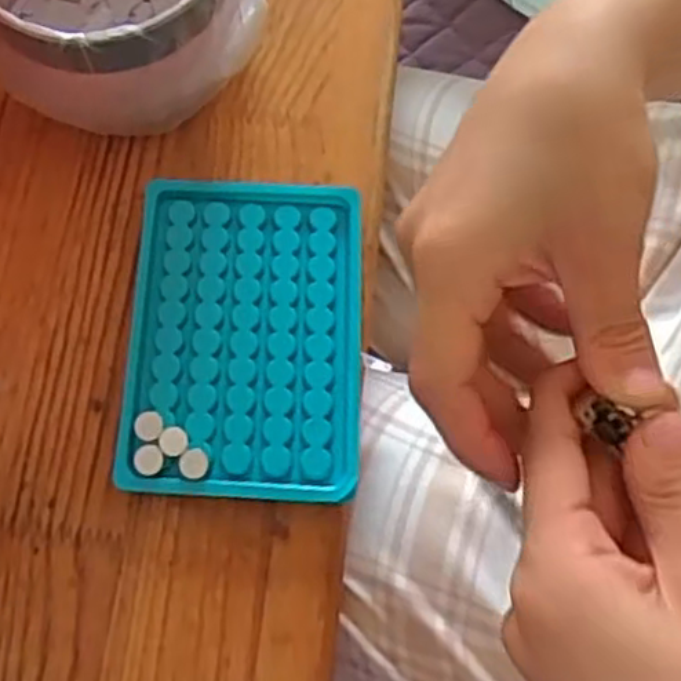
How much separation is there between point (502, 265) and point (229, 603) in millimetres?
187

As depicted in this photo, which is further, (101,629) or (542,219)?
(101,629)

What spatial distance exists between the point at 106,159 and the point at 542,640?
10.95 inches

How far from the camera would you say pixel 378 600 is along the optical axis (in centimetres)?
37.8

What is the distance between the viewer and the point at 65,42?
12.88 inches

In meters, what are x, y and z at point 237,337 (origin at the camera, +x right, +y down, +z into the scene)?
(-0.044, -0.003, 0.377)

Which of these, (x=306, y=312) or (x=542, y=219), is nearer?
(x=542, y=219)

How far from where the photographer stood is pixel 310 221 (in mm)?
392

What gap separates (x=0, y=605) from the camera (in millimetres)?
352

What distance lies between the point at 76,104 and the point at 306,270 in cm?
12.3

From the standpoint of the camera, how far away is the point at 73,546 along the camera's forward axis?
14.16 inches

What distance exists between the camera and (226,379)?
14.66 inches

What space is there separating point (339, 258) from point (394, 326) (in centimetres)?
7.1

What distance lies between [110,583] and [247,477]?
6.6 centimetres

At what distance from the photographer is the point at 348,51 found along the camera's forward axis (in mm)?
424

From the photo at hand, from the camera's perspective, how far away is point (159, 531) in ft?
1.200

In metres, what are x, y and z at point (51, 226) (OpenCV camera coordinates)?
(-0.132, -0.052, 0.394)

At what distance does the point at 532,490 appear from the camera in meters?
0.249

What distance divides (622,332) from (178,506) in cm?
19.6

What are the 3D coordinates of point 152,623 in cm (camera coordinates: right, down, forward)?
(-7.3, 10.4, 35.5)
